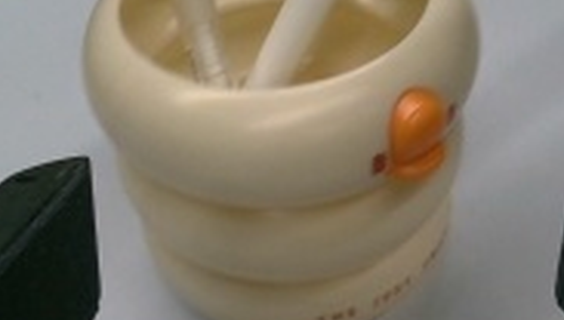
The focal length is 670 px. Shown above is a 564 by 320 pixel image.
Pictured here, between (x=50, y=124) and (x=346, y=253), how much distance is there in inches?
6.64

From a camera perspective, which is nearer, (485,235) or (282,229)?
(282,229)

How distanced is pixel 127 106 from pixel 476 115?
16.3cm

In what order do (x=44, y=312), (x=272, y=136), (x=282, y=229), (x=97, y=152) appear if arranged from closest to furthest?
(x=44, y=312)
(x=272, y=136)
(x=282, y=229)
(x=97, y=152)

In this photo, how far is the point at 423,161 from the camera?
0.151 m

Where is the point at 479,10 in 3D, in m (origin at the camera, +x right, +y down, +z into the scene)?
(0.093, -0.070, 0.316)

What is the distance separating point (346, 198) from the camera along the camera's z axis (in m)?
0.161

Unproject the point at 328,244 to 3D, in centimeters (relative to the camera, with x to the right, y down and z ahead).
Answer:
(1.2, 2.1, 16.6)

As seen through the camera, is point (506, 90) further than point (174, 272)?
Yes

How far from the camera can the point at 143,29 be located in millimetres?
186

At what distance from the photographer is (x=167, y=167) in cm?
15.3

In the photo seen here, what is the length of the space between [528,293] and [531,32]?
0.453ft

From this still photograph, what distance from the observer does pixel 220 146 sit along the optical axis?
0.145 metres

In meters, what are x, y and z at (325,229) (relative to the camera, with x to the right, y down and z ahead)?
(0.011, 0.017, 0.164)

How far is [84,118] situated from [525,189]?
0.181 m

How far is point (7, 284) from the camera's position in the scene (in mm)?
76

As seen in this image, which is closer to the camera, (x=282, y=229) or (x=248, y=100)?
(x=248, y=100)

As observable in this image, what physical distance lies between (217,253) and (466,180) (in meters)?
0.115

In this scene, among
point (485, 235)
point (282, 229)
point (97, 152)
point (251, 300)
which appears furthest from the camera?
point (97, 152)

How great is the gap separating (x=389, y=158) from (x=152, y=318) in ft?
0.362

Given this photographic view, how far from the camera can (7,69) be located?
0.313 m

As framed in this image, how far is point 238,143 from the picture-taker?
0.143 meters

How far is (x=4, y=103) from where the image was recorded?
0.976 feet
